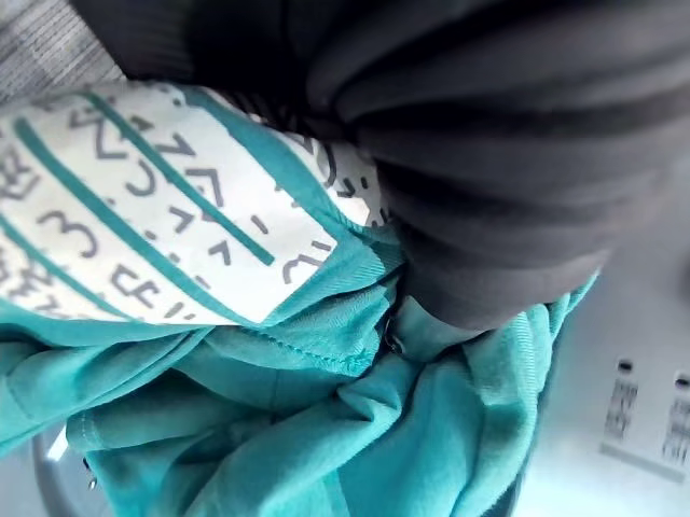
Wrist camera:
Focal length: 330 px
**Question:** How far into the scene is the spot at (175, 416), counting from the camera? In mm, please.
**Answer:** about 97 mm

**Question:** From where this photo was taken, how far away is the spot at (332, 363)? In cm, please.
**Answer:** about 8.1 cm

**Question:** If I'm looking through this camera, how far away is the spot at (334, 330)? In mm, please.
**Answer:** about 78 mm

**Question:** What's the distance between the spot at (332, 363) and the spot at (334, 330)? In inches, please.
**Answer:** about 0.4 in

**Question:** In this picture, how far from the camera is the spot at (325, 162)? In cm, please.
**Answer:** about 6.2 cm

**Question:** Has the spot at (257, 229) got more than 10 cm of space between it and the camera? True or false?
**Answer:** false

